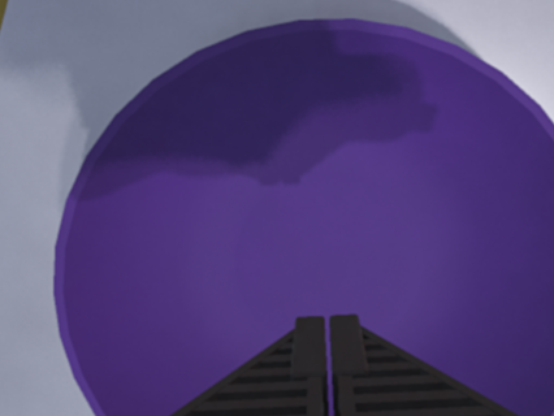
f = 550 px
distance from camera to the bowl at (328, 222)?
1. 29.1 centimeters
2. 20.2 centimeters
2. 20.2 centimeters
distance from camera to the surface at (29, 206)?
1. 79.6 centimeters
2. 41.1 centimeters
3. 21.2 centimeters
3. 21.2 centimeters
distance from camera to the surface at (385, 213)?
1. 19.9 centimeters
2. 41.3 centimeters
1. 19.9 centimeters
distance from camera to the surface at (174, 22)?
1. 19.2 centimeters
2. 8.7 centimeters
1. 19.2 centimeters
distance from camera to the surface at (464, 157)?
1. 5.4 centimeters
2. 12.1 centimeters
3. 8.1 centimeters
4. 18.1 centimeters
4. 18.1 centimeters
distance from camera to the surface at (550, 131)?
1. 22.8 centimeters
2. 51.6 centimeters
3. 34.3 centimeters
4. 15.1 centimeters
4. 15.1 centimeters
Give me the depth of the surface at (304, 96).
1. 9.3 centimeters
2. 34.5 centimeters
3. 17.9 centimeters
3. 17.9 centimeters
